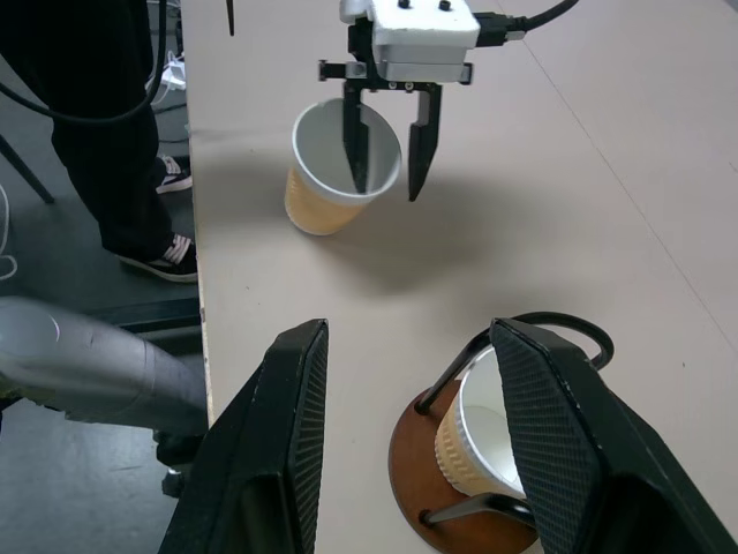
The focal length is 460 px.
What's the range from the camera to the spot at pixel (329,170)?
335 mm
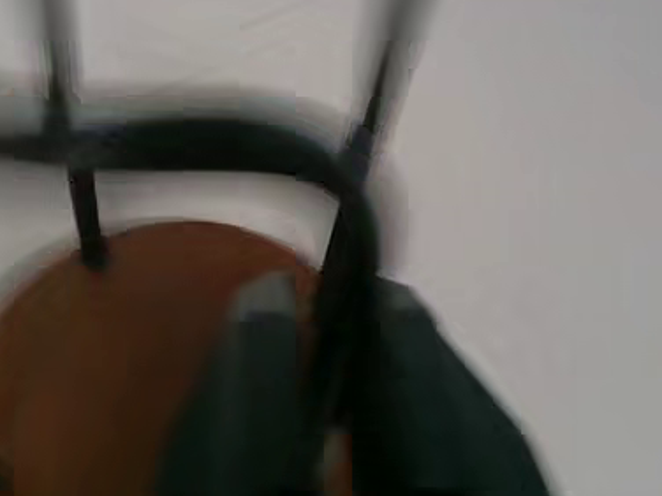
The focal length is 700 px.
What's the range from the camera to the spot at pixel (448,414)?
71 mm
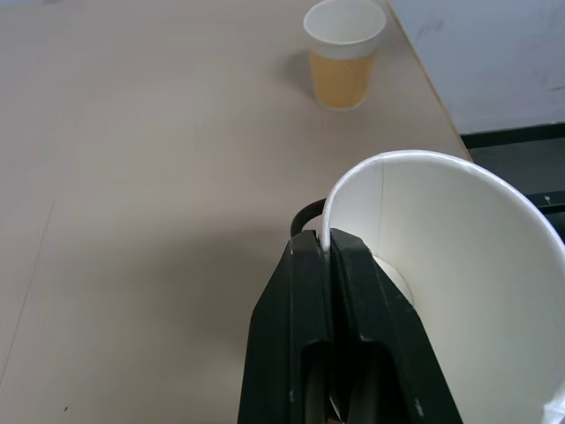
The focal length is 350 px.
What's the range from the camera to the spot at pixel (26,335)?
269 mm
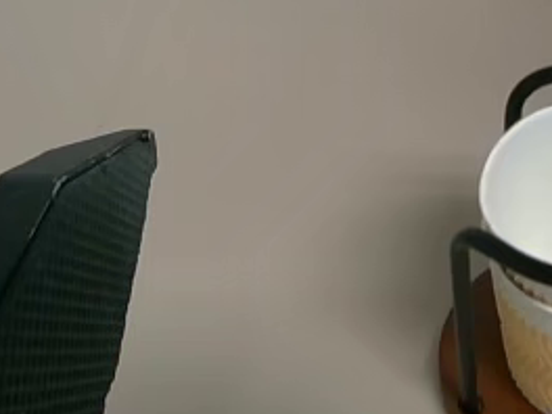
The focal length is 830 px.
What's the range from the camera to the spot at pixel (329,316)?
369 mm
